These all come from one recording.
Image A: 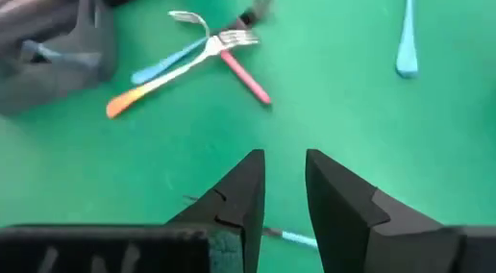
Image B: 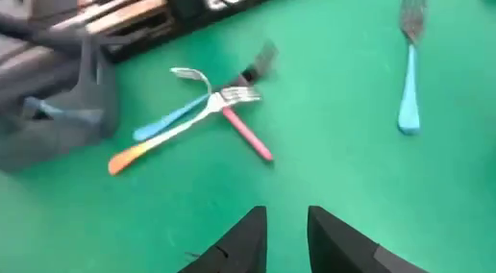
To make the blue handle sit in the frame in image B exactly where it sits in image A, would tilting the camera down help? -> Yes
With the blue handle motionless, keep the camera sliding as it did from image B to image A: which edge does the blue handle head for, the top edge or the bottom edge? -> The top edge
